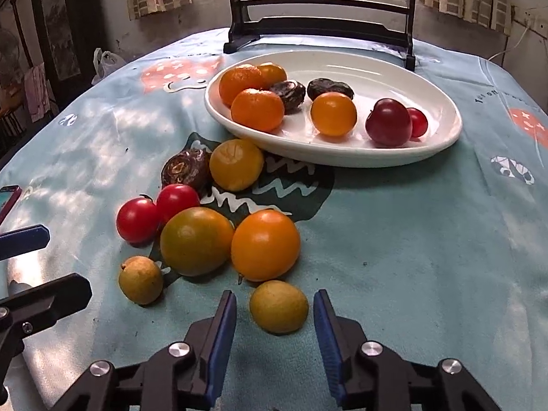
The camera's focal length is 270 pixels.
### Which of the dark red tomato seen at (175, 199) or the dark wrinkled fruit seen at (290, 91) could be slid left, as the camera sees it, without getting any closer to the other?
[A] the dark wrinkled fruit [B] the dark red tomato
B

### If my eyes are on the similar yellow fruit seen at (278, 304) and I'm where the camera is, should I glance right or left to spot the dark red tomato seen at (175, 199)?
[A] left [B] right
A

